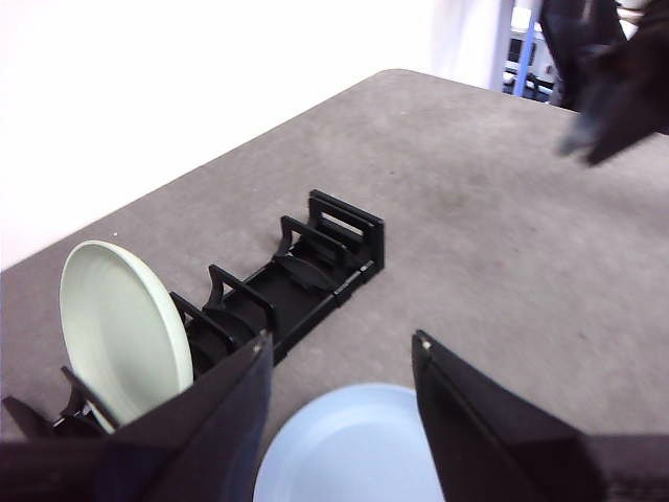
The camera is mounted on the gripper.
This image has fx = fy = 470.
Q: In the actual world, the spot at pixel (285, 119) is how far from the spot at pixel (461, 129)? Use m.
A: Roughly 0.349 meters in a straight line.
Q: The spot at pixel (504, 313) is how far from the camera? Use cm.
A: The spot at pixel (504, 313) sits about 54.6 centimeters away.
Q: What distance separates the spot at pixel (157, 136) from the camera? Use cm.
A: It's roughly 77.1 centimeters from the lens.
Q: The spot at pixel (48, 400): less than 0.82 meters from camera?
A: Yes.
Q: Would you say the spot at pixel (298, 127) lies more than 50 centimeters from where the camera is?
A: Yes.
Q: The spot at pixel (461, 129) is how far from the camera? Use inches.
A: The spot at pixel (461, 129) sits about 34.7 inches away.
